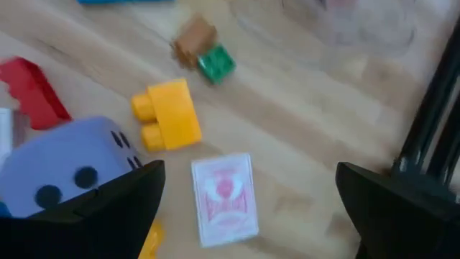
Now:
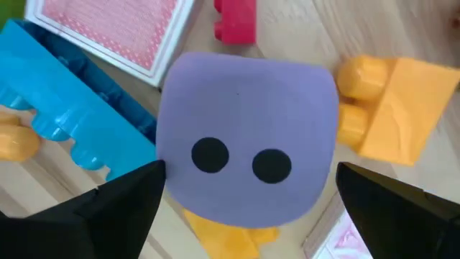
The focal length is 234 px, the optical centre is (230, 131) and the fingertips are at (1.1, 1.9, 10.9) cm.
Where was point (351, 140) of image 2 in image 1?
[159, 145]
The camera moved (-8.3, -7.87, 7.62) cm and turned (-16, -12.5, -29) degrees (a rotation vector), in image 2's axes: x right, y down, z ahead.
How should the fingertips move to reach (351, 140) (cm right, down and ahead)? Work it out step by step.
In image 1: (159, 145)
Lens distortion: small
Corrected for the turn = (159, 145) rotated by (16, 12.5, 29) degrees = (227, 58)
Disparity in x = 227 − 351 = -124 px
Pixels from centre = 227 − 230 = -3 px
Depth = (focal length × move right − pixels from centre × move ahead) ÷ disparity = (234 × (-8.3) − (-3) × 7.62) ÷ (-124) = (-1942.2 − (-22.86)) ÷ (-124) = -1919.34 ÷ (-124) = 15.5 cm
Right of the camera = (x − centre x) × depth ÷ focal length = (351 − 230) × 15.5 ÷ 234 = 8.0 cm
Down from the camera = (y − centre y) × depth ÷ focal length = (140 − 131) × 15.5 ÷ 234 = 0.6 cm
From the fingertips = (right, down, depth) − fingertips = (8.0, 0.6, 15.5) − (1.1, 1.9, 10.9) = (6.9, -1.3, 4.6) cm
Between the fingers? no
